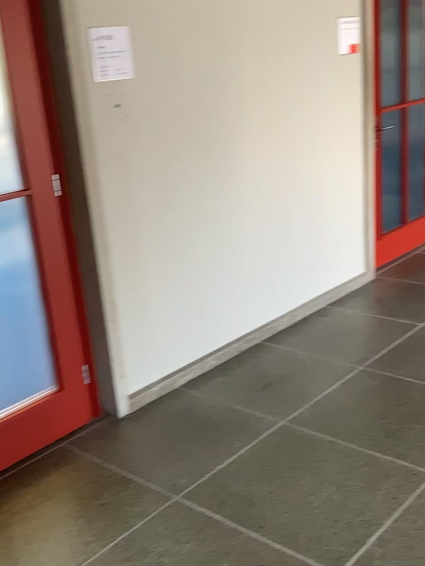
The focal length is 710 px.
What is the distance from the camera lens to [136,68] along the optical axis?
10.1 feet

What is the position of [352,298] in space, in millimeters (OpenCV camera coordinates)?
(900, 95, 4592)

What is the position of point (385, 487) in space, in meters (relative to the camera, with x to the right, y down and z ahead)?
(0.63, 0.74, 2.60)

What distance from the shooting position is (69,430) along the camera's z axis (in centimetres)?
314

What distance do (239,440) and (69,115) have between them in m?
1.52

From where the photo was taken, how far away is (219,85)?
11.5ft

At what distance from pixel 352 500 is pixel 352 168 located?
2.57m

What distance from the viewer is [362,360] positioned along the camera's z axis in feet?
12.1

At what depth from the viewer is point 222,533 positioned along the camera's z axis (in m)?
2.41

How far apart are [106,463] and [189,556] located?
69cm

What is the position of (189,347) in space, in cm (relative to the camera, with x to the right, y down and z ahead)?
(-12, 33, 360)

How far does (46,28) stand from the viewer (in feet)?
9.02

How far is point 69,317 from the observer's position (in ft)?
10.1

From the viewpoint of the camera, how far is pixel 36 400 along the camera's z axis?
120 inches

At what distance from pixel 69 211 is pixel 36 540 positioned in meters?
1.30

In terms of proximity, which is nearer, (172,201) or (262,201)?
(172,201)

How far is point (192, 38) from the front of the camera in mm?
3313

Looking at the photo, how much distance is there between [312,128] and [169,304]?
147 cm

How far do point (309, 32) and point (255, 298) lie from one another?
153 centimetres
